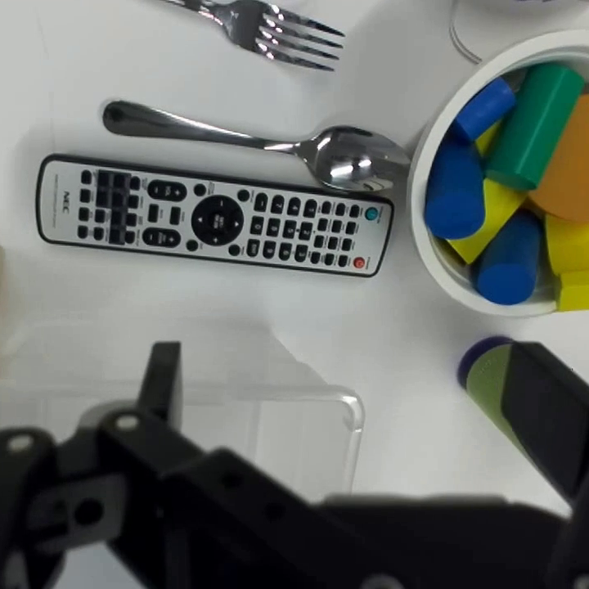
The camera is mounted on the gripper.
the central button seen at (218, 219), width
[A] 0.121 m
[B] 0.030 m
[C] 0.243 m
[D] 0.060 m
[B]
Any idea how wide the remote is?
[A] 0.034 m
[B] 0.068 m
[C] 0.048 m
[C]
longest dimension the remote
[A] 0.116 m
[B] 0.207 m
[B]
What distance separates the remote from the camera?
[A] 0.643 m
[B] 0.338 m
[B]
